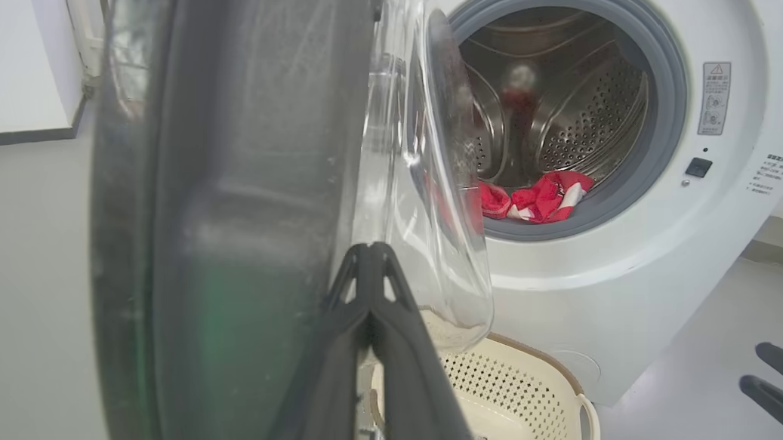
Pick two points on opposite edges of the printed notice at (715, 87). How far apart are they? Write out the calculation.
Actual size ≈ 8.1 cm
Edges: (711, 134), (718, 62)
Size in pixels = √((718 − 711)² + (134 − 62)²) = 72 px
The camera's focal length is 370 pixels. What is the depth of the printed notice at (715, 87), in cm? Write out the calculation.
Depth = focal length × actual size ÷ size in pixels = 370 × 8.1 ÷ 72 = 41.6 cm
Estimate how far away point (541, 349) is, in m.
0.630
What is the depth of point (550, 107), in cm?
77.5
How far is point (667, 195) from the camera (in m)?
0.467
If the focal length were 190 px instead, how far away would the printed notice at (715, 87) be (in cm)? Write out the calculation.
Depth = focal length × actual size ÷ size in pixels = 190 × 8.1 ÷ 72 = 21.4 cm
